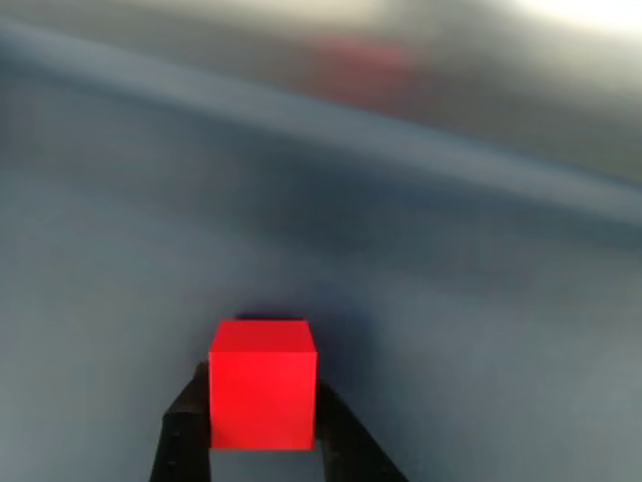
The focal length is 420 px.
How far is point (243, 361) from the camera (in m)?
0.114
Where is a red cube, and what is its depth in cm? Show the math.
Position in the image: (263, 361)
Edge pixels: (263, 320), (263, 448)
Span in the image = 448 - 320 = 128 px
Physical span ~ 3.6 cm
Depth = focal length * physical span / span in the image = 420 * 3.6 / 128 = 11.8 cm
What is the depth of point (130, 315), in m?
0.143
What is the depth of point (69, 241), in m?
0.144
